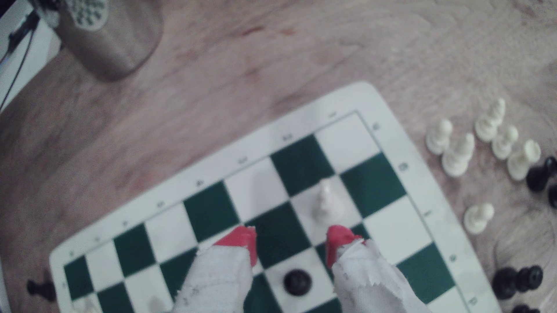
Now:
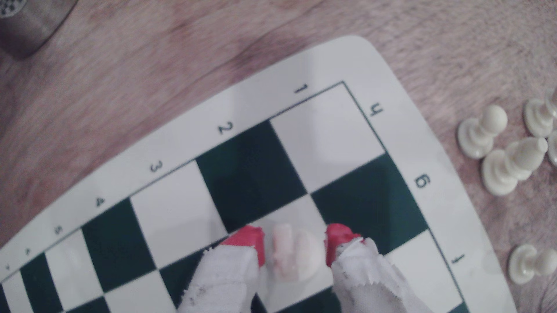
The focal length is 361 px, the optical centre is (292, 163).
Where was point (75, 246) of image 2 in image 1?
[176, 213]
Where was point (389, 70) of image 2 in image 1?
[384, 103]
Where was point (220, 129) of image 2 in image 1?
[284, 138]
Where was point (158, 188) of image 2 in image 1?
[244, 173]
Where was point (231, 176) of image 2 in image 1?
[291, 165]
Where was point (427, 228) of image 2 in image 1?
[406, 193]
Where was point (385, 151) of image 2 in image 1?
[380, 150]
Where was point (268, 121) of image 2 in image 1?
[313, 134]
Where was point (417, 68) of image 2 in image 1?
[402, 101]
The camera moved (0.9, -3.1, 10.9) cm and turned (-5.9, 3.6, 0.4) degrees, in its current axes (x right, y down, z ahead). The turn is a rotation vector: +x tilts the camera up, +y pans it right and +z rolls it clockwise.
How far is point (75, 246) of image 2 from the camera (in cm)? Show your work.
In image 1: (176, 213)
Lens distortion: too large to triangulate
Estimated depth ≈ 15.1 cm
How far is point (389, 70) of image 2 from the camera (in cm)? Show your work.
In image 1: (384, 103)
Lens distortion: too large to triangulate
Estimated depth ≈ 15.9 cm
